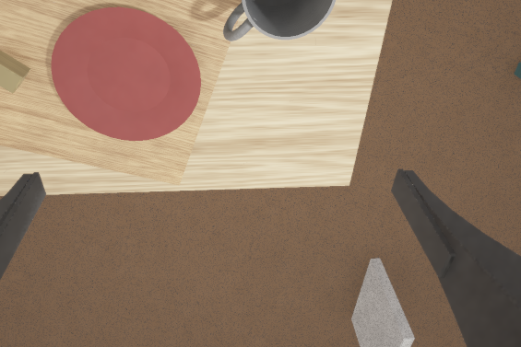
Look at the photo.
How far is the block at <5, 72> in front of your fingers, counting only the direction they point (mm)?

342 millimeters in the pointing direction.

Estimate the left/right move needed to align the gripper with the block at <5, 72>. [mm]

Probably 252 millimeters left.

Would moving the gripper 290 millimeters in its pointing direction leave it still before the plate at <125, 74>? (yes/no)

yes

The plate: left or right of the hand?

My answer: left.

